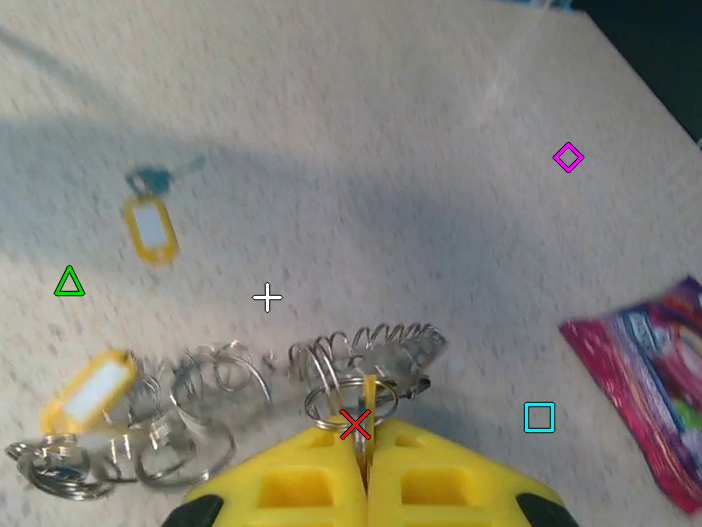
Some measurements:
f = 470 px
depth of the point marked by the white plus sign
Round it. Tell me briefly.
The camera is 0.28 m from the point marked by the white plus sign.
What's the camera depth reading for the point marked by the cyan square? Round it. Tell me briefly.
Roughly 0.28 m.
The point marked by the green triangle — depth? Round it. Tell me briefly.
Roughly 0.25 m from the viewpoint.
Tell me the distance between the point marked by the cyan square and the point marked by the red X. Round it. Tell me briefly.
I'd say 0.24 m.
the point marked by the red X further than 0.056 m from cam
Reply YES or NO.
YES
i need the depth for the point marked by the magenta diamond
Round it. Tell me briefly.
It's 0.44 m away.
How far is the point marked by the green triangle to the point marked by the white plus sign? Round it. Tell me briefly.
0.10 m
